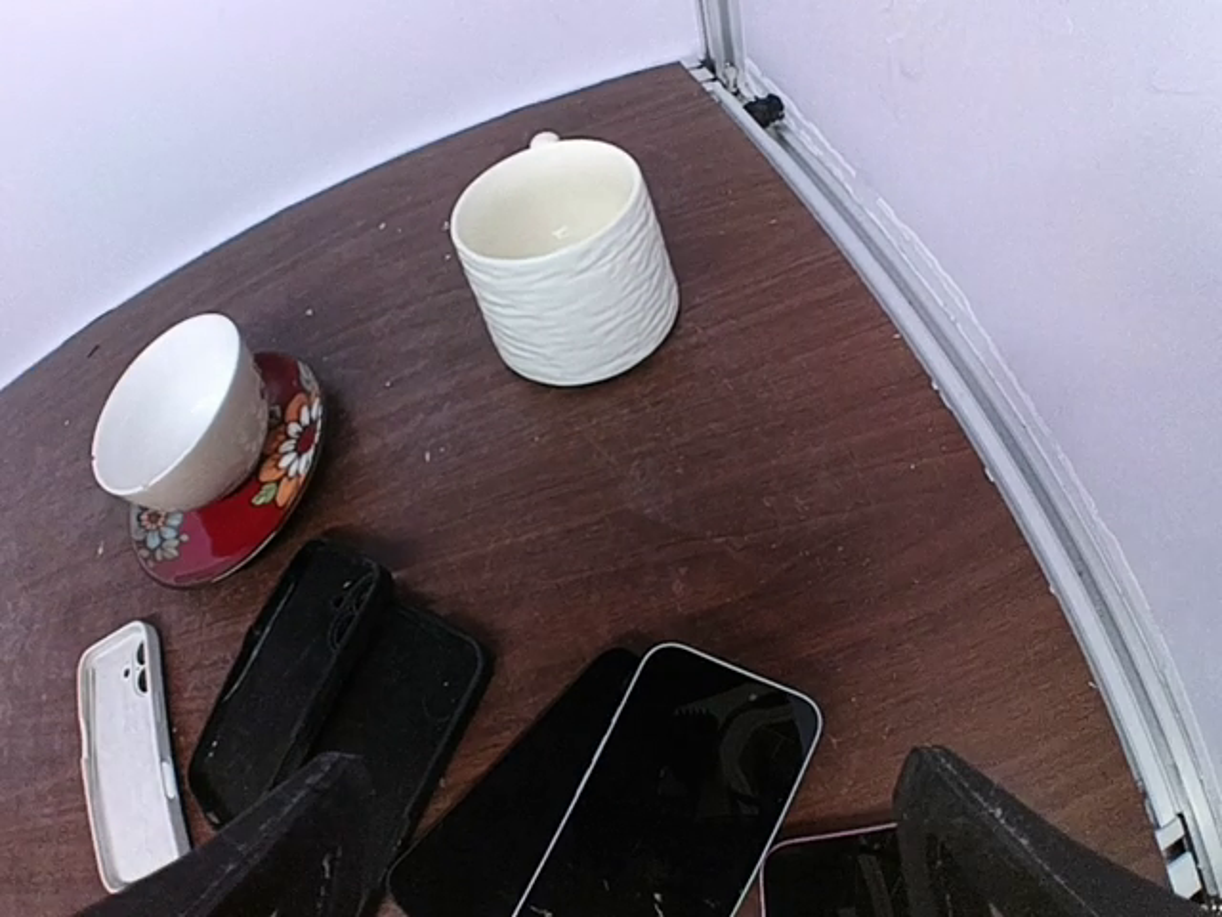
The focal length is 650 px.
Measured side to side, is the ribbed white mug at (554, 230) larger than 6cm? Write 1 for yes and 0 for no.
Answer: 1
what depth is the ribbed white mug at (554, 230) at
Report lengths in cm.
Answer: Looks like 30.0cm.
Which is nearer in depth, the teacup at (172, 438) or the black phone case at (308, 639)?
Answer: The black phone case sits closer.
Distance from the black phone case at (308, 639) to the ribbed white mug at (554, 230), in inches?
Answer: roughly 8.9in
